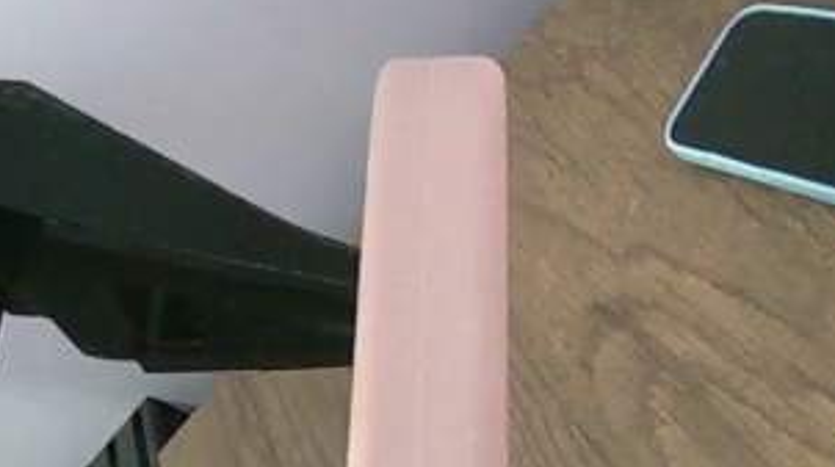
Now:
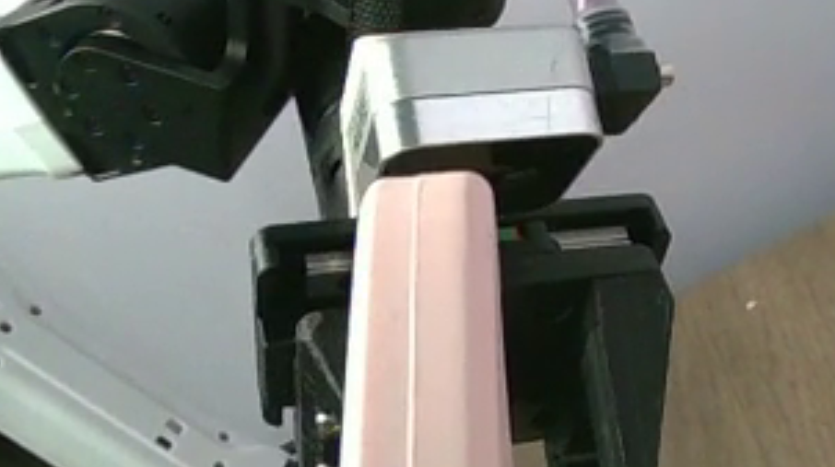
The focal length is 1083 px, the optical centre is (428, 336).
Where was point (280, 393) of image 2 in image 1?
moved
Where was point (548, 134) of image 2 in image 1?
moved
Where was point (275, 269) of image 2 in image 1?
moved
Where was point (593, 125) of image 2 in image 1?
moved
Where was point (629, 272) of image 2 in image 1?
moved
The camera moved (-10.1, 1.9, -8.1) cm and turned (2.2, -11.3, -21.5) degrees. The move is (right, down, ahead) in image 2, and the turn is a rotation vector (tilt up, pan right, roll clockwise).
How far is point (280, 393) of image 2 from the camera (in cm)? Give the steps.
Match in image 1: it moved, so can't triangulate
Depth ≈ 27.8 cm
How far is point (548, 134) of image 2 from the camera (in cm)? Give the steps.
Match in image 1: it moved, so can't triangulate
Depth ≈ 19.4 cm
